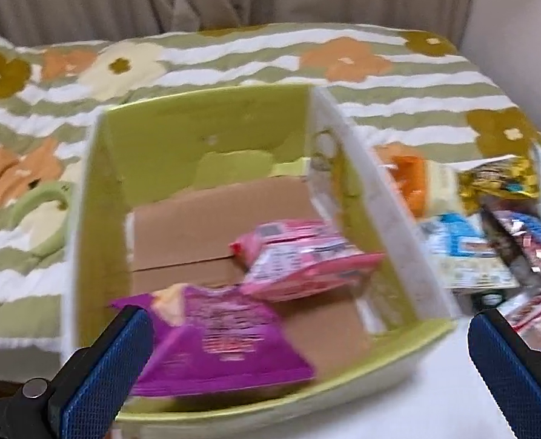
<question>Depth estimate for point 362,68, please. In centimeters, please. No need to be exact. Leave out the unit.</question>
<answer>103</answer>
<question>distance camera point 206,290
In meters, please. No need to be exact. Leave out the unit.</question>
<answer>0.26</answer>
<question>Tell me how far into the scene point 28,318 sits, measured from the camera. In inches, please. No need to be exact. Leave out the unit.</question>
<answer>20</answer>
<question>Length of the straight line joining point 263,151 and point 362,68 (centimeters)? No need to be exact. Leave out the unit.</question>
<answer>76</answer>
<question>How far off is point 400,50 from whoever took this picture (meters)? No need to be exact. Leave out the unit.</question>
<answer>1.10</answer>
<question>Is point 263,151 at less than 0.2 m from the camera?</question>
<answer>No</answer>
